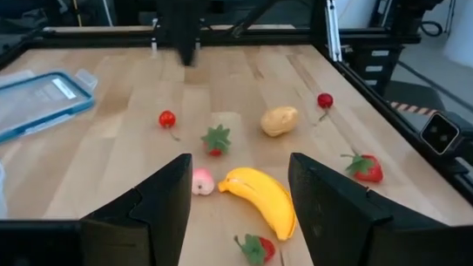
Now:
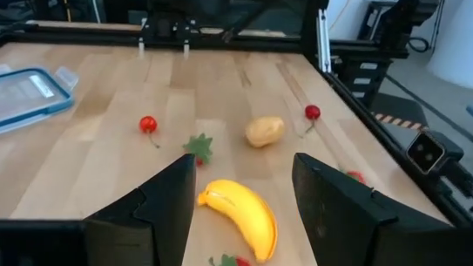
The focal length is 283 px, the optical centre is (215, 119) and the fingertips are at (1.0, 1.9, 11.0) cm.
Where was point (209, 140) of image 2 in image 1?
[227, 131]
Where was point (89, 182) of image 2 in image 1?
[116, 175]
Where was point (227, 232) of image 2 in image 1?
[249, 214]
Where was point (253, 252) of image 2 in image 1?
[275, 232]
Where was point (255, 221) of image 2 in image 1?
[275, 205]
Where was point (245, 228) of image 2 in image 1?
[265, 211]
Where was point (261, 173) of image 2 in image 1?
[279, 160]
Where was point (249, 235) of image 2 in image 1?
[270, 217]
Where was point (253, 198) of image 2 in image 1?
[272, 183]
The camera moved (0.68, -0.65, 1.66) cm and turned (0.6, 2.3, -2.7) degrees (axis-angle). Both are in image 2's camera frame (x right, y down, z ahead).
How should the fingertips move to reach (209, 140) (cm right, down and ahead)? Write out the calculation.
Match in image 1: (227, 131)
Lens distortion: small
Without the rotation = (227, 131) rotated by (-0.6, -2.3, 2.7) degrees = (215, 134)
Parallax in x = 215 − 209 = 6 px, too small to triangulate
Estimated depth ≈ 35.6 cm
Right of the camera = (x − centre x) × depth / focal length = (209 − 215) × 35.6 / 283 = -0.8 cm
Down from the camera = (y − centre y) × depth / focal length = (140 − 119) × 35.6 / 283 = 2.6 cm
Offset = (right, down, depth) − fingertips = (-0.8, 2.6, 35.6) − (1.0, 1.9, 11.0) = (-1.8, 0.7, 24.6) cm
Between the fingers? no
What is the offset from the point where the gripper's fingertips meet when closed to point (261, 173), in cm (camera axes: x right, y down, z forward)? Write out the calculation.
Match in image 1: (279, 160)
Lens distortion: small
Without the rotation = (279, 160) rotated by (-0.6, -2.3, 2.7) degrees = (265, 165)
Parallax in y = 165 − 173 = -8 px, too small to triangulate
Estimated depth ≈ 35.6 cm
Right of the camera = (x − centre x) × depth / focal length = (261 − 215) × 35.6 / 283 = 5.8 cm
Down from the camera = (y − centre y) × depth / focal length = (173 − 119) × 35.6 / 283 = 6.8 cm
Offset = (right, down, depth) − fingertips = (5.8, 6.8, 35.6) − (1.0, 1.9, 11.0) = (4.8, 4.9, 24.6) cm
Between the fingers? no
